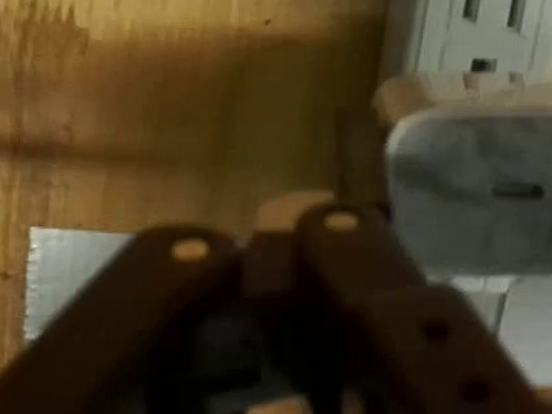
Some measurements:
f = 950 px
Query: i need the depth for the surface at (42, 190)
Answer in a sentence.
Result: The camera is 27.7 centimetres from the surface at (42, 190).
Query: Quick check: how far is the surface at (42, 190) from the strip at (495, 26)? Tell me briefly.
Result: Around 13.6 centimetres, point to point.
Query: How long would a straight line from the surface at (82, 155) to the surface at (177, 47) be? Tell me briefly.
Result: Somewhere around 4.1 centimetres.
